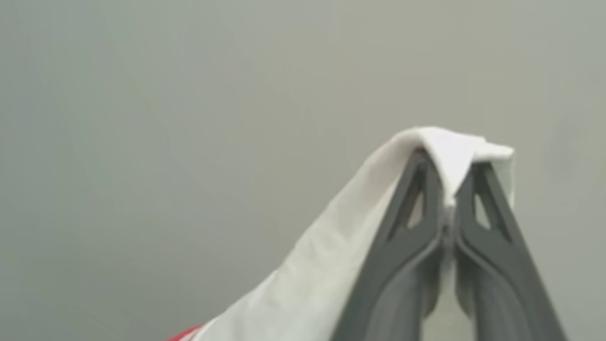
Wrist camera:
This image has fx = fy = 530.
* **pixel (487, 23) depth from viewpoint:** 35cm.
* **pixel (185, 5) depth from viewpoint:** 46cm.
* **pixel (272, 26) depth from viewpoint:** 43cm.
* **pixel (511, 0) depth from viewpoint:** 34cm.
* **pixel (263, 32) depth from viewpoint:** 43cm.
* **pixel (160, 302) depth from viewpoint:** 58cm.
